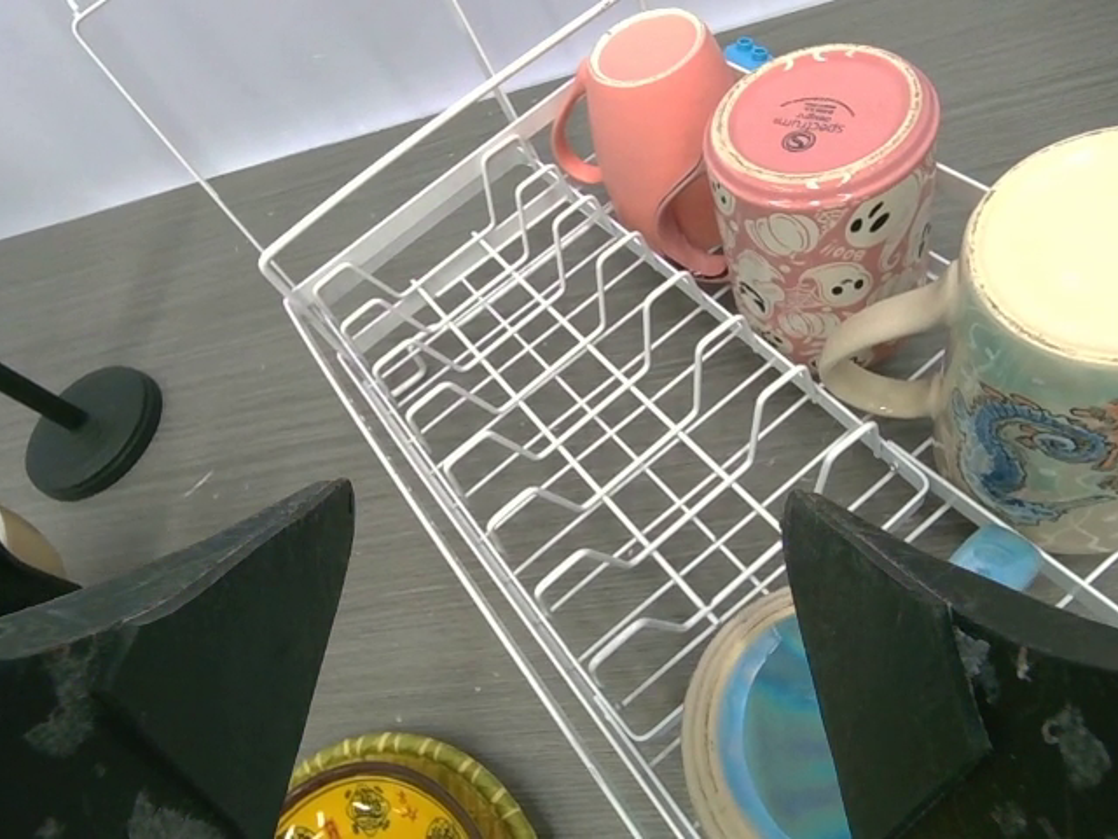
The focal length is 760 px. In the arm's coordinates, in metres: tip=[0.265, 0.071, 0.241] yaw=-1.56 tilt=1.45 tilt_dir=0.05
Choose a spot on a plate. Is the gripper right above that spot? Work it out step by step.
Plate: pixel (755, 747)
Where the gripper would land: (736, 723)
Error right in the picture: about 0.025 m
Error up in the picture: about -0.034 m
Picture right, in the arm's axes = (cos(yaw), sin(yaw)) = (cos(-1.56), sin(-1.56)) = (0.011, -1.000)
Picture up, in the arm's axes = (-sin(yaw), cos(yaw)) = (1.000, 0.011)
Move = error right * picture right + error up * picture up = 0.025 * (0.011, -1.000) + (-0.034) * (1.000, 0.011) = (-0.034, -0.025) m
Target = tip + move = (0.265, 0.071) + (-0.034, -0.025) = (0.231, 0.046) m
Length of the move = sqrt((-0.034)^2 + (-0.025)^2) = 0.042 m
Lined up (within 0.02 m)? 0.042 >= 0.02, so no
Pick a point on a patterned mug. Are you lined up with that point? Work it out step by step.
Patterned mug: pixel (1115, 298)
Where the gripper would land: (736, 723)
Error right in the picture: about 0.128 m
Error up in the picture: about 0.058 m
Picture right, in the arm's axes = (cos(yaw), sin(yaw)) = (cos(-1.56), sin(-1.56)) = (0.011, -1.000)
Picture up, in the arm's axes = (-sin(yaw), cos(yaw)) = (1.000, 0.011)
Move = error right * picture right + error up * picture up = 0.128 * (0.011, -1.000) + 0.058 * (1.000, 0.011) = (0.059, -0.127) m
Target = tip + move = (0.265, 0.071) + (0.059, -0.127) = (0.324, -0.056) m
Length of the move = sqrt(0.059^2 + (-0.127)^2) = 0.140 m
Lined up (within 0.02 m)? 0.140 >= 0.02, so no
